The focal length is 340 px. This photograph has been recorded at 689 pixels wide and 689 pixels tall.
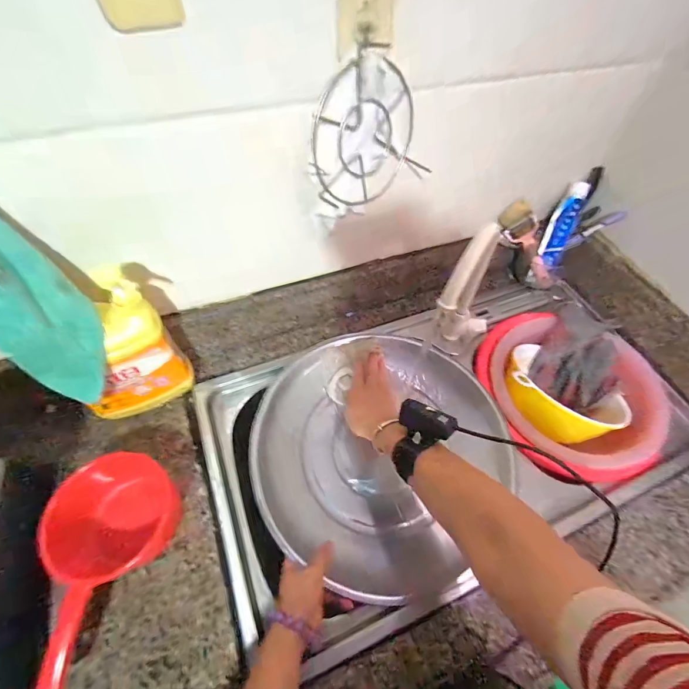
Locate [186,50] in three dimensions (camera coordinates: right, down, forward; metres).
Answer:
(-0.177, -0.327, 0.393)

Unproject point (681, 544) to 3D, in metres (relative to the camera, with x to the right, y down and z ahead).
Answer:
(0.479, 0.286, 0.462)

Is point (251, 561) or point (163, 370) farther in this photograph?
point (163, 370)

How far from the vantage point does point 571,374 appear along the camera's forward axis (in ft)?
2.124

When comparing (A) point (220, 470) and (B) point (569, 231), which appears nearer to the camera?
(A) point (220, 470)

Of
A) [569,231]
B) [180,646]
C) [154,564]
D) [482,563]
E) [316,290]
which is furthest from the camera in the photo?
[569,231]

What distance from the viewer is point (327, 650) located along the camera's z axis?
373 millimetres

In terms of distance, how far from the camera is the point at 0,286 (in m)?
0.330

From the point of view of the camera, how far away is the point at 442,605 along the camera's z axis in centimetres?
41.7

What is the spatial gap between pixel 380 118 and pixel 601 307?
23.66 inches

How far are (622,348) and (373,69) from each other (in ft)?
2.072

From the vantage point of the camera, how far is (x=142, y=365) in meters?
0.462

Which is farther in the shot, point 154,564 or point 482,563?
point 154,564

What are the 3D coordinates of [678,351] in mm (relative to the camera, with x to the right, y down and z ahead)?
(579, 13, 580)

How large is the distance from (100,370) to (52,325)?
0.074m

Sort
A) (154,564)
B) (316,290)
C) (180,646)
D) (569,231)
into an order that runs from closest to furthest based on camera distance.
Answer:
1. (180,646)
2. (154,564)
3. (316,290)
4. (569,231)

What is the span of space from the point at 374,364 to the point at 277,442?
213mm

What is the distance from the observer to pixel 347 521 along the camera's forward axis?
0.483 metres

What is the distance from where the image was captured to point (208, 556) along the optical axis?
1.431ft

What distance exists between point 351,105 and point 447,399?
0.458m

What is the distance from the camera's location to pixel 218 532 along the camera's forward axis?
448 mm

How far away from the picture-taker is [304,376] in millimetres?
574

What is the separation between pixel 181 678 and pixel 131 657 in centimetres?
6.4
